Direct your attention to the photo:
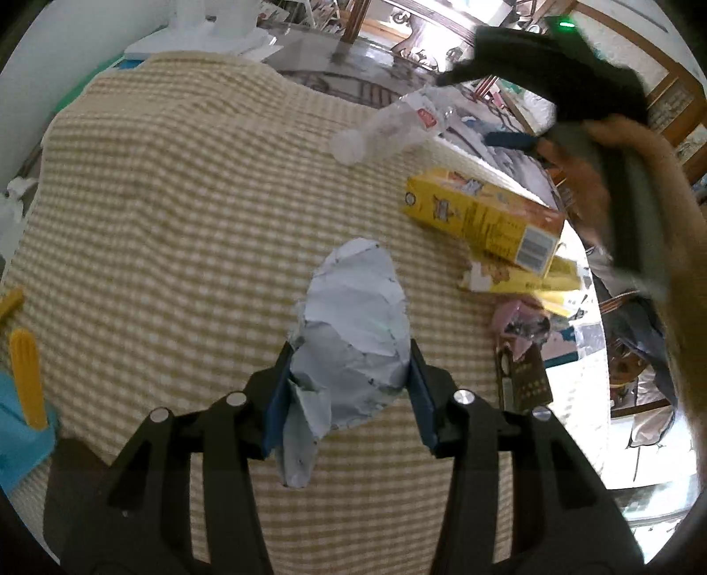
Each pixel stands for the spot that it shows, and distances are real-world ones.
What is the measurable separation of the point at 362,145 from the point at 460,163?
163 millimetres

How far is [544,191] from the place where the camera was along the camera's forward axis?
0.418 metres

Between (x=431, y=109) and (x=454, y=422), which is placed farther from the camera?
(x=431, y=109)

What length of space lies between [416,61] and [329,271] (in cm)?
64.4

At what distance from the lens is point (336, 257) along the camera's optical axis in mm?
114

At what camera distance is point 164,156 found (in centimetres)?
15.1

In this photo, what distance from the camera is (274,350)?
155mm

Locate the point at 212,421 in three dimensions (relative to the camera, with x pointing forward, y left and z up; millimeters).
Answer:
(64, 41, -42)

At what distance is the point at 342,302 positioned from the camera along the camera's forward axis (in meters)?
0.104

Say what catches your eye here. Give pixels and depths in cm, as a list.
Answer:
- checked tablecloth (177,199): 15.9 cm
- crumpled white paper wad (354,327): 9.9 cm

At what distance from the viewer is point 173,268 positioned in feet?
0.485

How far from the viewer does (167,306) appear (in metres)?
0.137

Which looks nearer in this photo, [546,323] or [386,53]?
[546,323]

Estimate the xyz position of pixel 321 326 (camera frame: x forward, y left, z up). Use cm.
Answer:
(9.8, 1.1, -1.8)

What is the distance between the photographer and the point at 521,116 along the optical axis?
7.017 ft

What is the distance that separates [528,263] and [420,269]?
88 mm

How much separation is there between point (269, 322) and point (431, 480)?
16.2 cm

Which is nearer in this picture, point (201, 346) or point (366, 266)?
point (366, 266)
